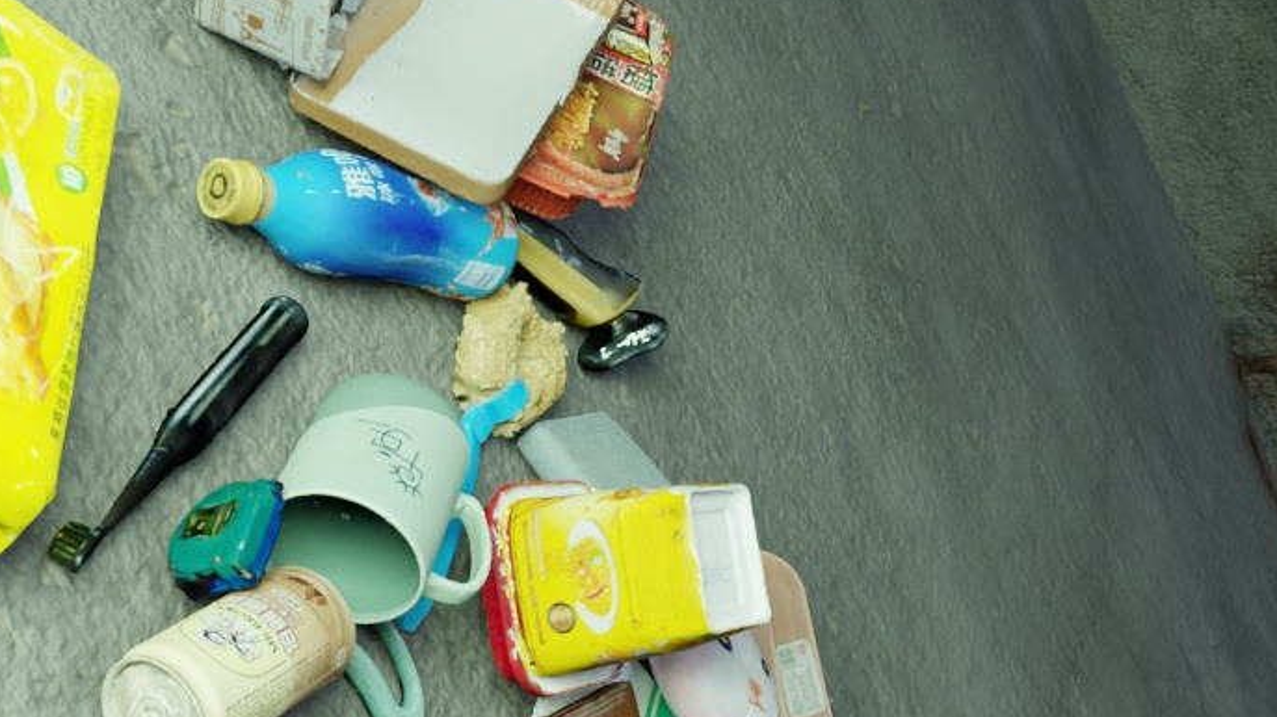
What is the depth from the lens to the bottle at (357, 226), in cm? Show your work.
Edge pixels: (198, 185), (518, 250)
True span across the view ≈ 17.3 cm
Span in pixels = √((518 − 198)² + (250 − 185)²) = 327 px
Focal length ≈ 1710 px
Distance from the camera = focal length × true span / span in pixels = 1710 × 17.3 / 327 = 90.5 cm
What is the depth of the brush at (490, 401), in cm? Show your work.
Edge pixels: (482, 297), (416, 629)
True span across the view ≈ 18.8 cm
Span in pixels = √((482 − 416)² + (629 − 297)²) = 338 px
Distance from the camera = focal length × true span / span in pixels = 1710 × 18.8 / 338 = 95.1 cm
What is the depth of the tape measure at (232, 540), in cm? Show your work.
Edge pixels: (225, 484), (225, 594)
True span across the view ≈ 4.9 cm
Span in pixels = 594 − 484 = 110 px
Distance from the camera = focal length × true span / span in pixels = 1710 × 4.9 / 110 = 76.2 cm
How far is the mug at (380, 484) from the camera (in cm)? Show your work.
Edge pixels: (380, 374), (380, 625)
True span across the view ≈ 12.3 cm
Span in pixels = 625 − 374 = 251 px
Distance from the camera = focal length × true span / span in pixels = 1710 × 12.3 / 251 = 83.8 cm
